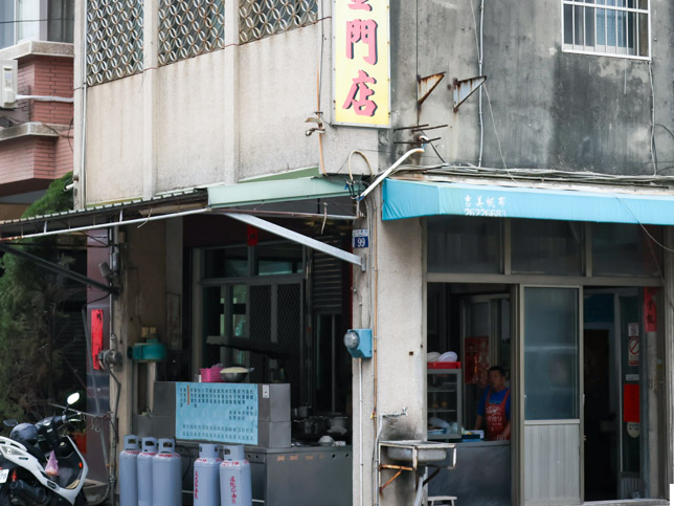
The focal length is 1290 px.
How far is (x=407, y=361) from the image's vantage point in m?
13.5

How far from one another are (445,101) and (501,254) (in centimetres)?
190

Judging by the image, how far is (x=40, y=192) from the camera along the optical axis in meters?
21.0

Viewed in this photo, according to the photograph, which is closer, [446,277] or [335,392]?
[446,277]

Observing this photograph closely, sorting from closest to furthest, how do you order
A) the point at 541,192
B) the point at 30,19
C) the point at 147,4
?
the point at 541,192
the point at 147,4
the point at 30,19

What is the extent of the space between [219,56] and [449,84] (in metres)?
2.93

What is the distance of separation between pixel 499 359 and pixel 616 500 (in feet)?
7.48

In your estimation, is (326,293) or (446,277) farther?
(326,293)

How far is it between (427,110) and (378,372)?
112 inches

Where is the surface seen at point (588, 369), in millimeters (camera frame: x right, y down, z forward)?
(3283, 1515, 16879)

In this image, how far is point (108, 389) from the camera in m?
17.5

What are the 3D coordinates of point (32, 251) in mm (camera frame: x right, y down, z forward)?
(-4287, -14, 18040)

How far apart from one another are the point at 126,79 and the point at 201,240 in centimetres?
294

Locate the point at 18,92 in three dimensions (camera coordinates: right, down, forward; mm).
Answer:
(-4788, -2406, 19199)

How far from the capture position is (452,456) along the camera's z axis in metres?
13.1

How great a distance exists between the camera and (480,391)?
48.9 feet

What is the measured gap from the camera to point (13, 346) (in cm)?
1821

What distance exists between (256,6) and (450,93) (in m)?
2.51

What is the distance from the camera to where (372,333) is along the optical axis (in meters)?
13.2

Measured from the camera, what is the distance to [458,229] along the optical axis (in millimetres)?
14200

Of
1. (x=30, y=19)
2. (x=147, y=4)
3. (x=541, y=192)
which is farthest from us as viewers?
(x=30, y=19)

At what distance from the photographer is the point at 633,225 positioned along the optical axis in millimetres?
15419
